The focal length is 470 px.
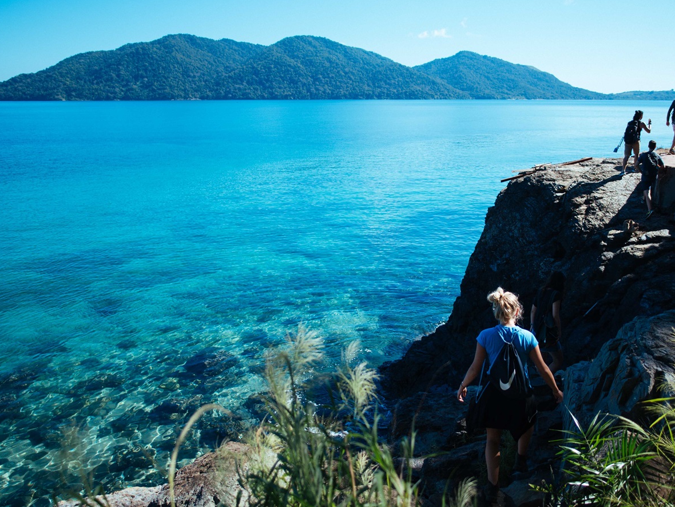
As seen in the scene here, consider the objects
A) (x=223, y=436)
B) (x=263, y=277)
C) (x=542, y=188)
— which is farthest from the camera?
(x=263, y=277)

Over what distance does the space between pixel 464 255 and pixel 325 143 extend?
173 ft

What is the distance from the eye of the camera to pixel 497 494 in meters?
4.66

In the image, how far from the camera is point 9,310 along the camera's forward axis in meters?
17.9

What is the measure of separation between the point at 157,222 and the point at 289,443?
3012 cm

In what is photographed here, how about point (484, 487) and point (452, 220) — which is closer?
point (484, 487)

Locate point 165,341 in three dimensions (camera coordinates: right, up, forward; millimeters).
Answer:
(-5129, -2642, 15198)

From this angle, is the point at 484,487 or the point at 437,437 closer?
the point at 484,487

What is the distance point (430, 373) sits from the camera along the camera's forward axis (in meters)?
12.6

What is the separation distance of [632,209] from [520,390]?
26.4 ft

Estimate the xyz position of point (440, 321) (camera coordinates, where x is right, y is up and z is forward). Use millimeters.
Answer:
(3583, -2317, 15954)

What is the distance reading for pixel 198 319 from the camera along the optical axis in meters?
16.6

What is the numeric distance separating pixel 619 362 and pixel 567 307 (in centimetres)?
548

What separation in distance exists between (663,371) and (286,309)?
13884 mm

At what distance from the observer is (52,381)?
1338 cm

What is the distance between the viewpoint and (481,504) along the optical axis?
4.66 m

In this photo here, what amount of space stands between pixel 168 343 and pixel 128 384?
222 cm

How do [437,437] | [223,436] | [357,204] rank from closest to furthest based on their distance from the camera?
[437,437] < [223,436] < [357,204]

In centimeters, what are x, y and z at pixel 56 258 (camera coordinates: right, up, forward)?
(-1274, -20, 2360)

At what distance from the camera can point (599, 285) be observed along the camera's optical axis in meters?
9.25

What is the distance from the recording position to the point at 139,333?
15.9 metres

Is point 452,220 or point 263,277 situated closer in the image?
point 263,277

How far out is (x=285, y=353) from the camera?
95.0 inches
